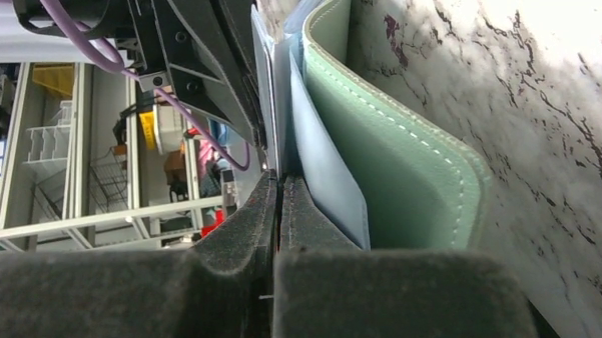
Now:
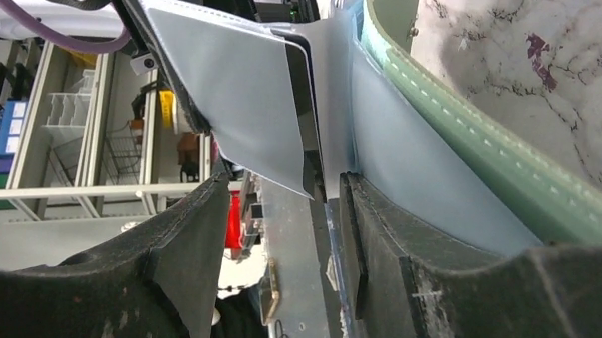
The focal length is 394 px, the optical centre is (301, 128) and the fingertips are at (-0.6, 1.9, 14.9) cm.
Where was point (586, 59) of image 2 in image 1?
[423, 33]
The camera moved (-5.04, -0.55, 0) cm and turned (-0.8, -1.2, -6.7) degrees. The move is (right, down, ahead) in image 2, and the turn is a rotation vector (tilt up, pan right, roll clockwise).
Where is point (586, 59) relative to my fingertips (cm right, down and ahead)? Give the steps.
Match in image 1: (423, 33)
Lens distortion: small
Corrected for the turn = (423, 33) rotated by (0.8, 1.2, 6.7) degrees = (443, 42)
Disparity in x = 443 - 586 = -143 px
Pixels from centre = 443 - 301 = 142 px
Depth = (focal length × move right - pixels from centre × move ahead) / disparity = (394 × (-5.04) - 142 × 0) / (-143) = (-1985.76 - 0) / (-143) = -1985.76 / (-143) = 13.9 cm
Right of the camera ≈ 10.2 cm
Down from the camera ≈ -2.5 cm
From the fingertips = (right, down, depth) - fingertips = (10.2, -2.5, 13.9) - (-0.6, 1.9, 14.9) = (10.8, -4.4, -1.0) cm
Would the fingertips close on that exact spot? no
